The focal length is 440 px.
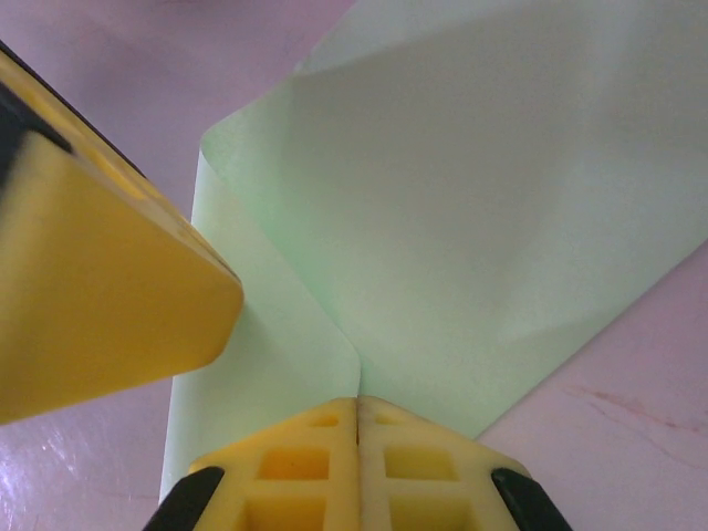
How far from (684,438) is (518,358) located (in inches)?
1.17

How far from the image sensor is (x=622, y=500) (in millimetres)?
77

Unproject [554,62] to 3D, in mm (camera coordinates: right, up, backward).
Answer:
(45, 45, -95)

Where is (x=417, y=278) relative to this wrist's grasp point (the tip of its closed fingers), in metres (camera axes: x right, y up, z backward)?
(0.013, 0.031, -0.004)

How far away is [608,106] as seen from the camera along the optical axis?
89mm

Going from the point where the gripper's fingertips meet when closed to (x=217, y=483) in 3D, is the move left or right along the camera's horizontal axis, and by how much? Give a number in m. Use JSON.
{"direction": "left", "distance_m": 0.020}

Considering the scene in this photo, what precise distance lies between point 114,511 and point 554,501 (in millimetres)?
111

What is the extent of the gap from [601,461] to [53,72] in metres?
0.208

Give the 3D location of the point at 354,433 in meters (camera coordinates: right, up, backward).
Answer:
(0.000, -0.029, -0.075)

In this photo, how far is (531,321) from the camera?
0.288 ft

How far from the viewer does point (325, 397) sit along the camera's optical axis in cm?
10.1

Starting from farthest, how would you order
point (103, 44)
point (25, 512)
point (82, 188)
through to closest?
point (103, 44)
point (25, 512)
point (82, 188)

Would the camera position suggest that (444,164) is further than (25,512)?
No

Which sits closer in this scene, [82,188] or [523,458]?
[82,188]

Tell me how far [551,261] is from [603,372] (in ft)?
0.076

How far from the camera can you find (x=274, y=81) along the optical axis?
0.400 feet

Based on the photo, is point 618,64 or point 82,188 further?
point 618,64

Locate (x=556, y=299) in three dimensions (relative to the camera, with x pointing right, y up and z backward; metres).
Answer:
(0.041, -0.007, -0.087)

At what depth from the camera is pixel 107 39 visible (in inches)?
6.00

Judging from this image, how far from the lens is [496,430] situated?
8.7 centimetres

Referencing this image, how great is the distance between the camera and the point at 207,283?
67mm

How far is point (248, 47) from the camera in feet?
0.419

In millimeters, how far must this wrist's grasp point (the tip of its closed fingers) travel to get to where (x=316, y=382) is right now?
14

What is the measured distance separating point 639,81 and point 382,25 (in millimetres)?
62

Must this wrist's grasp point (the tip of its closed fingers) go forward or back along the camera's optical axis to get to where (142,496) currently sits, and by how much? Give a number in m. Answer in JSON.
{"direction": "forward", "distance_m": 0.021}

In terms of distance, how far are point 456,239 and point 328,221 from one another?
3.2 centimetres

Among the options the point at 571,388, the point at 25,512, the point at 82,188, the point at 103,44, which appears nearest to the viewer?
the point at 82,188
